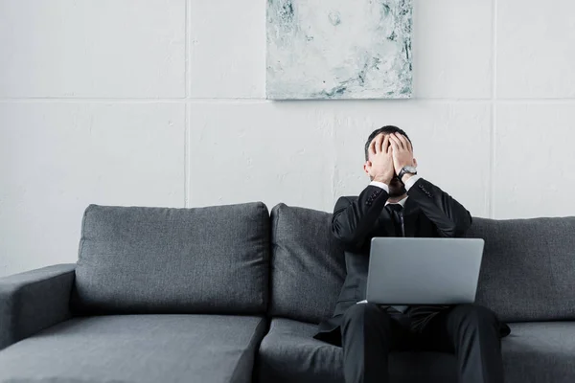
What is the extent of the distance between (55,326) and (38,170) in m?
1.10

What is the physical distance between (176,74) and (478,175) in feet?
5.32

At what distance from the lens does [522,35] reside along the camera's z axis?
3.28m

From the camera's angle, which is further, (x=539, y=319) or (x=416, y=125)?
(x=416, y=125)

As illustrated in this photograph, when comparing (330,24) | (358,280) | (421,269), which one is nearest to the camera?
(421,269)

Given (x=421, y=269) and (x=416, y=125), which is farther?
(x=416, y=125)

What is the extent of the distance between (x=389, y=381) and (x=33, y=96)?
2.33m

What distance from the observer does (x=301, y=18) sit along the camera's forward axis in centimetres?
326

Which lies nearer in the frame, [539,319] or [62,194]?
[539,319]

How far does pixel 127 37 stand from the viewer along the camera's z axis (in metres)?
3.33

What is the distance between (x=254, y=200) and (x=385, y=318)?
1.31 meters

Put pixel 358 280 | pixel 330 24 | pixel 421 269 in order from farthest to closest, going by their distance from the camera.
1. pixel 330 24
2. pixel 358 280
3. pixel 421 269

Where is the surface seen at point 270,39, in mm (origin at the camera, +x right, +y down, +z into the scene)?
(-84, -763, 3266)

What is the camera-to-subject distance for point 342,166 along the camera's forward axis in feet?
10.8

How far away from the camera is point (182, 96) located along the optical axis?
333 centimetres

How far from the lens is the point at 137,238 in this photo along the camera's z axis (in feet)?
9.16

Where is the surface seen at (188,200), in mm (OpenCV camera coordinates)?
(-508, 47, 3326)

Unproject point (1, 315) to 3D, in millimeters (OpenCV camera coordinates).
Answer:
(-1026, 445, 2332)

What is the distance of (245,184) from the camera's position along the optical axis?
3.32 m

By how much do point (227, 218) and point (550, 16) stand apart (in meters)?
1.93

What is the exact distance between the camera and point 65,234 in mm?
3363

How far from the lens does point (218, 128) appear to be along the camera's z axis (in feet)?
10.9

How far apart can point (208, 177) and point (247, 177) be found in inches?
7.9
